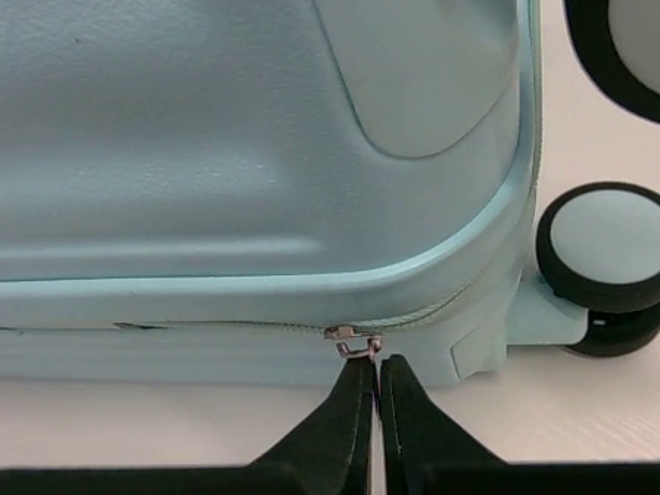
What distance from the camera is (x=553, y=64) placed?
31.3 centimetres

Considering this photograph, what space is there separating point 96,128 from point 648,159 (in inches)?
9.88

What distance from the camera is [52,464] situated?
0.927 ft

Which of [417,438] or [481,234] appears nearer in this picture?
[417,438]

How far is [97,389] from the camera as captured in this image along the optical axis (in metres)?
0.296

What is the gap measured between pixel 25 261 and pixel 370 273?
0.081m

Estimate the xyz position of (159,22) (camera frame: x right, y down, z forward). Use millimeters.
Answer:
(-24, -32, 88)

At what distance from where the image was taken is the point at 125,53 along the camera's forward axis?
0.304 feet

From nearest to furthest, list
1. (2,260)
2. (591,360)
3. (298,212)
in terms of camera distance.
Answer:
(298,212), (2,260), (591,360)

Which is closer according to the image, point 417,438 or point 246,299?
point 417,438

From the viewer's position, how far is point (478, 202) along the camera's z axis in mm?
123

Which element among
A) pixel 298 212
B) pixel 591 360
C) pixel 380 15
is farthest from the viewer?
pixel 591 360

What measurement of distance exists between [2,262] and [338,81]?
0.098m

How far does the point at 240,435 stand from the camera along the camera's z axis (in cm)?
25.9

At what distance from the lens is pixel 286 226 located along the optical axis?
0.381ft

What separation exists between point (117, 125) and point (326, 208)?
0.039 metres

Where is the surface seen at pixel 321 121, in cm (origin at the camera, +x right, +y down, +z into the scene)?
(-0.1, -2.0, 9.6)

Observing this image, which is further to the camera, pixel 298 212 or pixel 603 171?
pixel 603 171

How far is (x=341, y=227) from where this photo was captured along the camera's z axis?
0.114 metres

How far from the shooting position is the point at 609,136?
27.9 centimetres

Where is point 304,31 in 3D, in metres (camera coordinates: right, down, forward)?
(-0.003, -0.030, 0.085)

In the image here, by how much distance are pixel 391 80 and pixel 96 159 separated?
56 millimetres
